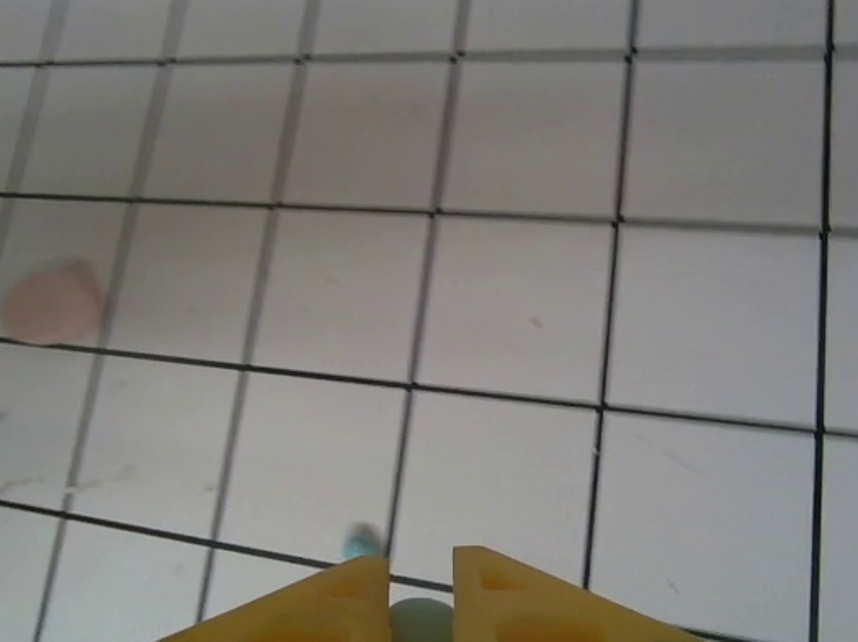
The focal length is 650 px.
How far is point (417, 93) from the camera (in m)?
0.385
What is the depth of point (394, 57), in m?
0.394
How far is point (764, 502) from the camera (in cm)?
30.1
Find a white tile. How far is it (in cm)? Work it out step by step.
Position in the image: (703, 525)
Endpoints: (597, 520), (810, 540)
Size in the image = sqrt((810 - 597)^2 + (540 - 520)^2) = 214 px
Physical size: about 9.5 cm
Depth = focal length * physical size / size in the image = 650 * 9.5 / 214 = 28.9 cm
